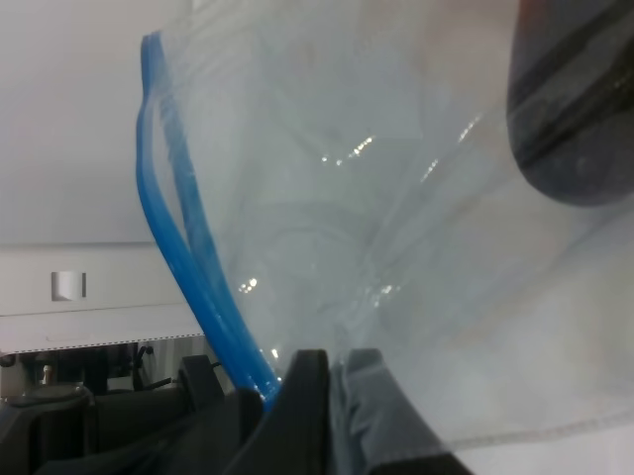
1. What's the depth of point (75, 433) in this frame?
Around 552mm.
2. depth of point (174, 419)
Around 606mm.
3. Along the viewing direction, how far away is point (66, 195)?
Around 888mm.
